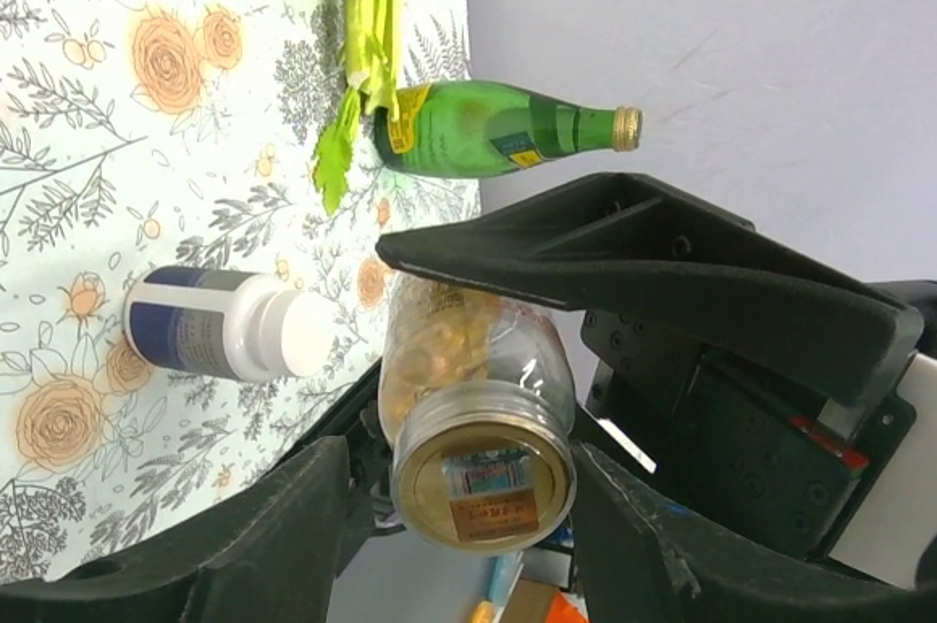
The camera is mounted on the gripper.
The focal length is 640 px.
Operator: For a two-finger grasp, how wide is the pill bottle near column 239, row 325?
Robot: 4.7 centimeters
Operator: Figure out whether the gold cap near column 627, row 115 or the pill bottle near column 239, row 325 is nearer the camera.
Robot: the pill bottle
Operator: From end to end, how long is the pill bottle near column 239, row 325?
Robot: 9.5 centimeters
